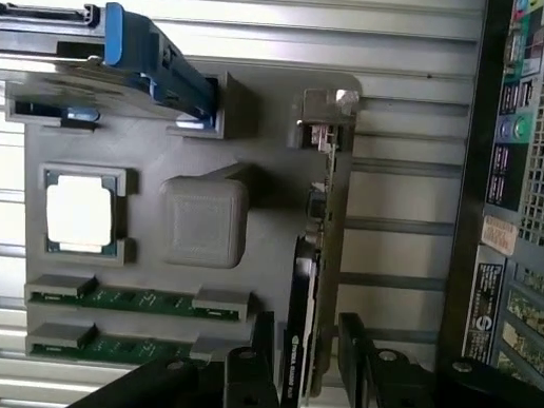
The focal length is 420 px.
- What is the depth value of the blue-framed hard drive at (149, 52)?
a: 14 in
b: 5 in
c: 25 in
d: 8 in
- b
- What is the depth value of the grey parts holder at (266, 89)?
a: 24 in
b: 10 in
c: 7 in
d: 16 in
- b
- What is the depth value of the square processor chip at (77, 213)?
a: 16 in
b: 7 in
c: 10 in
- c
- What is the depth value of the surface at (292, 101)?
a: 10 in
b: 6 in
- a
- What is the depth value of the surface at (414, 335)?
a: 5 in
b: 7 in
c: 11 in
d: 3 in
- c
